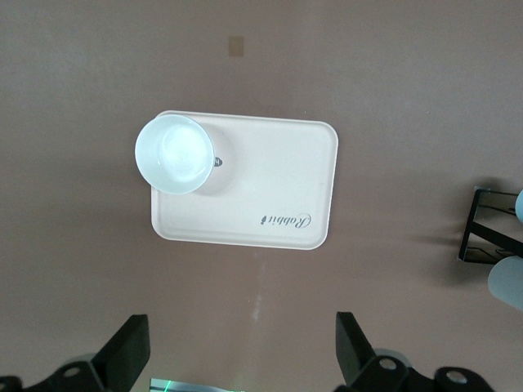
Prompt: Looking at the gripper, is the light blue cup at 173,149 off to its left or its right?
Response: Left.

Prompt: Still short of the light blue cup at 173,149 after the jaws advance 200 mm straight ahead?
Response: Yes.

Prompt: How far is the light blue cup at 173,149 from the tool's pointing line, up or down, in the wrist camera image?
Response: 113 mm up.

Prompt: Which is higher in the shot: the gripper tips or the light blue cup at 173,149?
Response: The light blue cup at 173,149.

